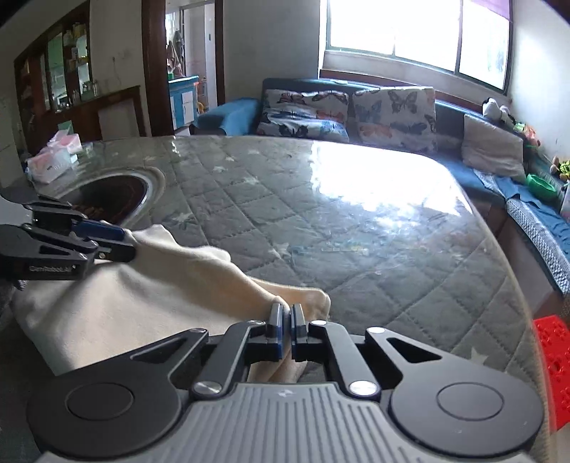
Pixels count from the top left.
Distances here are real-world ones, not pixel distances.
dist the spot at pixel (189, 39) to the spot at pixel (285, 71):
117.4 in.
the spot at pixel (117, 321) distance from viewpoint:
6.3 in.
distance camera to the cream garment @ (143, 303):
7.0 in.
